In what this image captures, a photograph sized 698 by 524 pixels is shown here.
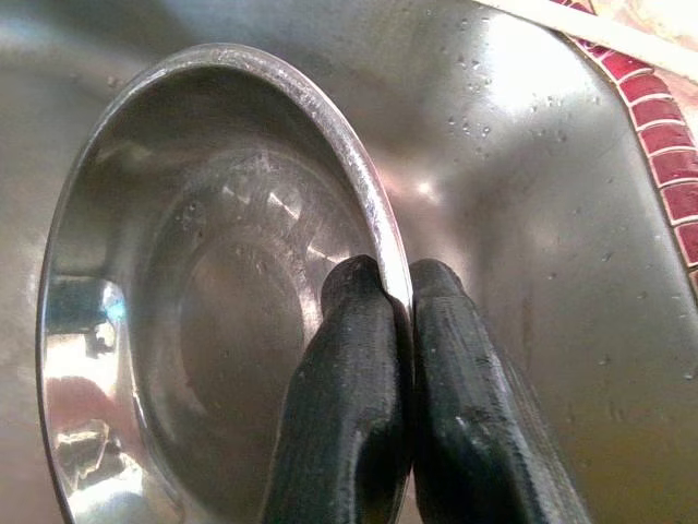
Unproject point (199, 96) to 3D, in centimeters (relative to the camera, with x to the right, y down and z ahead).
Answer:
(-4.3, -4.6, 12.6)

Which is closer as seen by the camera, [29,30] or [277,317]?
[277,317]

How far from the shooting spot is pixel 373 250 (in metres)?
0.080

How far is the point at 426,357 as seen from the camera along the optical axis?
0.066 meters

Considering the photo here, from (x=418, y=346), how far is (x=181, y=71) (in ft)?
0.318

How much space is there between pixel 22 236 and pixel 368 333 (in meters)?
0.229

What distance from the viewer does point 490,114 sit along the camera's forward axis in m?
0.243

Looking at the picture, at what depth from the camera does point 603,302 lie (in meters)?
0.171

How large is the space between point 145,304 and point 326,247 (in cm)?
9.3

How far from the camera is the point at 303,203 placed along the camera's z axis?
13.1 centimetres

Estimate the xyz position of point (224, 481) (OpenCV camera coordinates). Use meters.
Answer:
(-0.042, 0.078, 0.150)

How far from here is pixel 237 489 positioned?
0.145m

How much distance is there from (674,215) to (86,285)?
0.234 meters

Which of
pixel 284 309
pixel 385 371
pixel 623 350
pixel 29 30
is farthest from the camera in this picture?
pixel 29 30

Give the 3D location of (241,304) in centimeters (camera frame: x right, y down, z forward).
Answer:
(-3.6, 1.6, 14.8)

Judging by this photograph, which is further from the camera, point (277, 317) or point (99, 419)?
point (99, 419)

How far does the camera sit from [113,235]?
17.0 centimetres

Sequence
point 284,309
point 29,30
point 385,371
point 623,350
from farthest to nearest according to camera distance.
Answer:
1. point 29,30
2. point 623,350
3. point 284,309
4. point 385,371

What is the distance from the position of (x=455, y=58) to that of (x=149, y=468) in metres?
0.248

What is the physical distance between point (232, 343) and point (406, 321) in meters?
0.091

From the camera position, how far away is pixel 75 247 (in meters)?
0.170

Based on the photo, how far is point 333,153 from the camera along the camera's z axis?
9.3 cm
